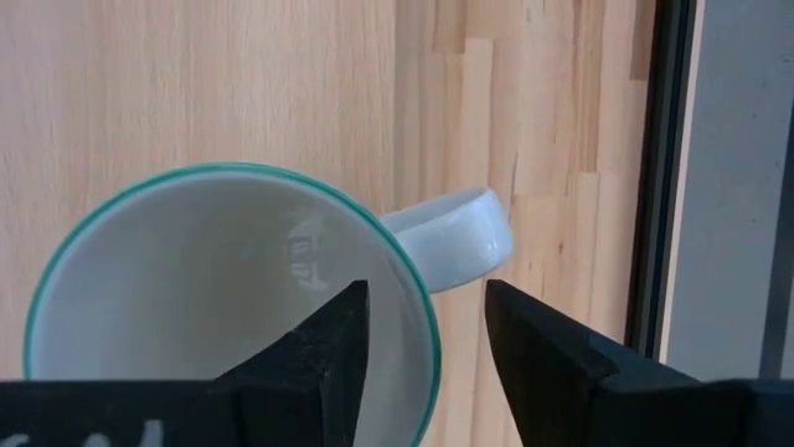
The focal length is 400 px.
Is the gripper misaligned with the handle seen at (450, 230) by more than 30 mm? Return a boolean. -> false
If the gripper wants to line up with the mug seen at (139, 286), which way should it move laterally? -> left
